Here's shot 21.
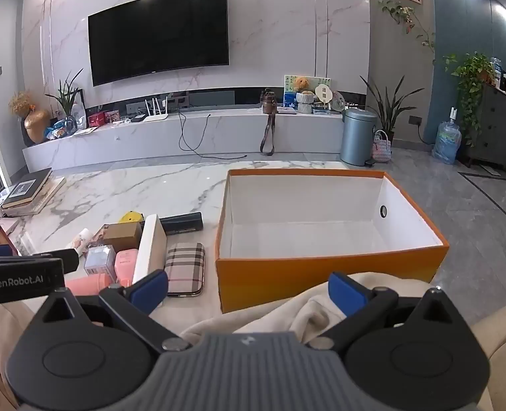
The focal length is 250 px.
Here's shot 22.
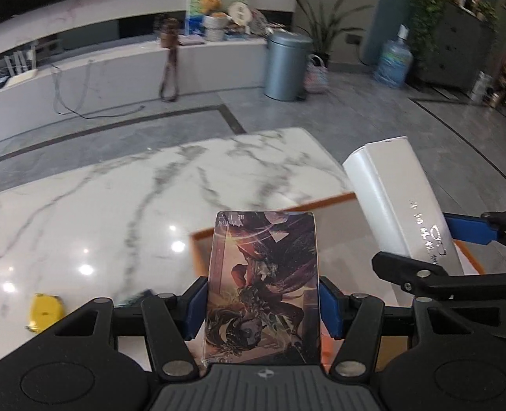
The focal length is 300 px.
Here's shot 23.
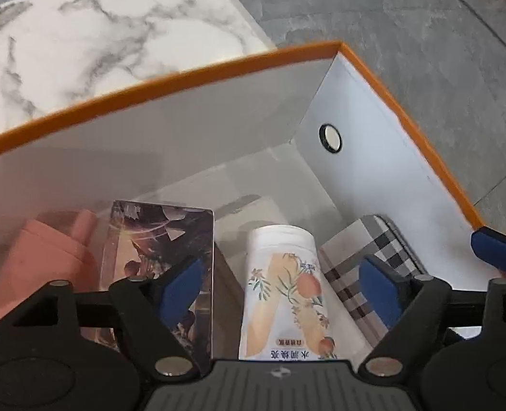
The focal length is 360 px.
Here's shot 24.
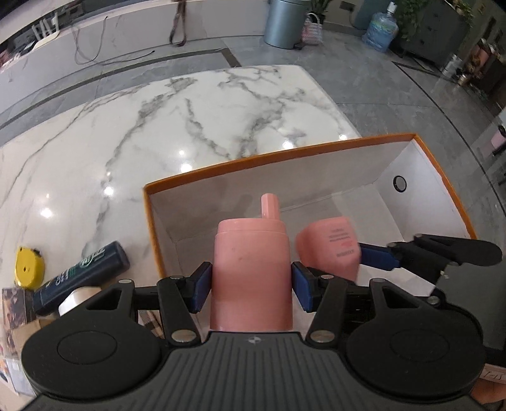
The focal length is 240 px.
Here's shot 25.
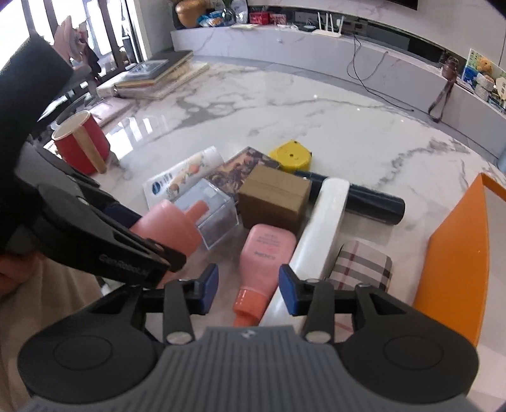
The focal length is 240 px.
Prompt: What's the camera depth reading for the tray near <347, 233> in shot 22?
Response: 1.2 feet

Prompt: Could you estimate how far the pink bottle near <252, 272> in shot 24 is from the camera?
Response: 0.4 feet

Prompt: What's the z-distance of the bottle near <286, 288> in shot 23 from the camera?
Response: 0.6 feet

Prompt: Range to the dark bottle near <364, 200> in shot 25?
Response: 0.8 feet

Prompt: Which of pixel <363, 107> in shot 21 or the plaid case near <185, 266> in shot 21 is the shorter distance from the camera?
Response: the plaid case near <185, 266> in shot 21

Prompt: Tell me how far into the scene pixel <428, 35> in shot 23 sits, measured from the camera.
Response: 3.8 feet

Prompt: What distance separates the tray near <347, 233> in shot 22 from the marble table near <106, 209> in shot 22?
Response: 1.2 feet

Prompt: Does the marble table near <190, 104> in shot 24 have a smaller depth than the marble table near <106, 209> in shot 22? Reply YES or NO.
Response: YES

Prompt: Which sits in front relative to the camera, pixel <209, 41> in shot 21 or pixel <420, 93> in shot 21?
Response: pixel <209, 41> in shot 21

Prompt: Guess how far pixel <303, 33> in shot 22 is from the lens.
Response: 5.8 feet

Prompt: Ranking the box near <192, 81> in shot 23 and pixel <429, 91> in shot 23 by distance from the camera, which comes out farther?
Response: pixel <429, 91> in shot 23

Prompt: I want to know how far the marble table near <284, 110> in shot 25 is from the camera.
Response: 1.3 feet

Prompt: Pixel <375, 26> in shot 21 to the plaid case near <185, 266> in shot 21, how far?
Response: 7.5 feet

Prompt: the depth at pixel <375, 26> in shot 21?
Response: 5.0 feet

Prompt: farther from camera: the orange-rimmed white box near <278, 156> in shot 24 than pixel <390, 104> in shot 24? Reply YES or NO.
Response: NO

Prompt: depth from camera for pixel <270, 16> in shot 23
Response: 3.3 feet

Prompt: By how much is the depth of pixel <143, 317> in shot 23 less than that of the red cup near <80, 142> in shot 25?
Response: 0.6 feet

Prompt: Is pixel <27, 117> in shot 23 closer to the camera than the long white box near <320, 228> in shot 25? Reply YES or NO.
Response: NO

